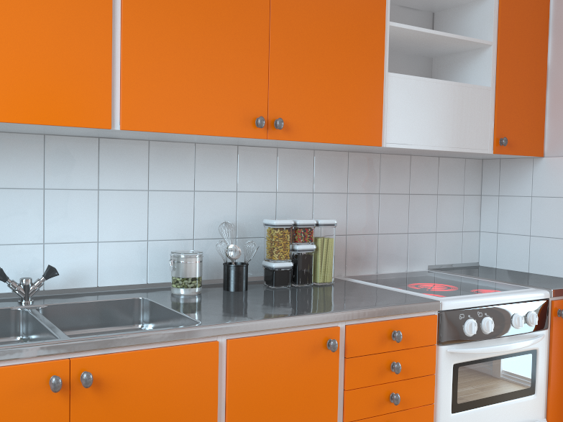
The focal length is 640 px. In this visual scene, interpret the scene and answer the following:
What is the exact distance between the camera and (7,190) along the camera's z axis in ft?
6.82

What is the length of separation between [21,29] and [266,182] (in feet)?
3.80

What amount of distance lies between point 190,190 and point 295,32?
705 millimetres

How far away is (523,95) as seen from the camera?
2.91m

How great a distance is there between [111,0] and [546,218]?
217cm

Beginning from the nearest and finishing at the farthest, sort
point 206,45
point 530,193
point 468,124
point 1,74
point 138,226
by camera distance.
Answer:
point 1,74 < point 206,45 < point 138,226 < point 468,124 < point 530,193

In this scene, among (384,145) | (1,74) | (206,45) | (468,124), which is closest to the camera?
(1,74)

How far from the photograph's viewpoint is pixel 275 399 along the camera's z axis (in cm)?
188

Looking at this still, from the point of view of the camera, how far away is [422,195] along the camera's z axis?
10.2 feet

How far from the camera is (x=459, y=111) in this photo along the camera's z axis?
8.89 feet

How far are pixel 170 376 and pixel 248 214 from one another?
99cm

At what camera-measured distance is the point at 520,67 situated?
2890 millimetres

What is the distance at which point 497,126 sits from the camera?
283 cm

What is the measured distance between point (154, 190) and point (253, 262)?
52cm

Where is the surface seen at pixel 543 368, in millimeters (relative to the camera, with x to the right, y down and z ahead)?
(1042, 628, 2569)

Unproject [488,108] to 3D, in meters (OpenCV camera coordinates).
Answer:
(0.90, -0.45, 2.81)

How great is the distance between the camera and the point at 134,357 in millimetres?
1639

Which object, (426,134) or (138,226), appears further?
(426,134)

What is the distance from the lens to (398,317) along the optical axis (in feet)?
7.06

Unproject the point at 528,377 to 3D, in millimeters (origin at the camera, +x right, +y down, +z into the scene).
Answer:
(970, 652, 2528)

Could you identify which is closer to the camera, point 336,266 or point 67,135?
point 67,135

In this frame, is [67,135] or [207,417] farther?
[67,135]

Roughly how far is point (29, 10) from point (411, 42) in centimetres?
163
